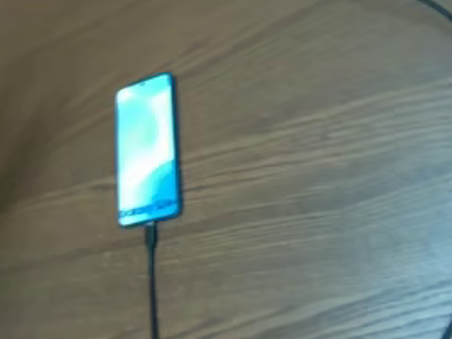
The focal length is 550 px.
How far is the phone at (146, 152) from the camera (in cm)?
60.8
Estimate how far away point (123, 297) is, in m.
0.543
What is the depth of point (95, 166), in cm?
61.0
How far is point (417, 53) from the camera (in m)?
0.470
